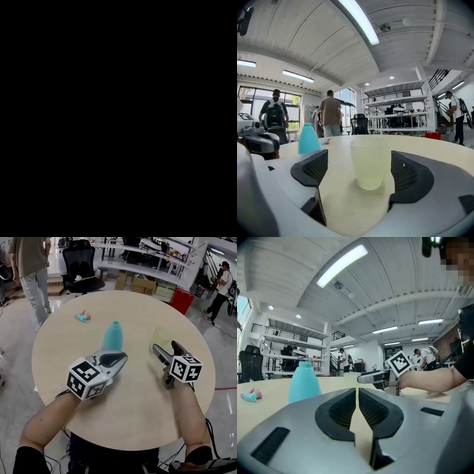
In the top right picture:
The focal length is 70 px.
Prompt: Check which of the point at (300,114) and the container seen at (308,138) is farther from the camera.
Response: the point at (300,114)

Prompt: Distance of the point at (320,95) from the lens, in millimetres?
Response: That's 4262 mm.

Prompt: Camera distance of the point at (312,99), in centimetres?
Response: Close to 390.5 cm.

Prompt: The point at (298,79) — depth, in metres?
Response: That's 2.467 m.

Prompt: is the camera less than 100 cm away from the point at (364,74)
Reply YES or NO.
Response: NO

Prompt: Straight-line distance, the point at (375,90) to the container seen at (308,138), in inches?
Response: That's roughly 90.0 in.

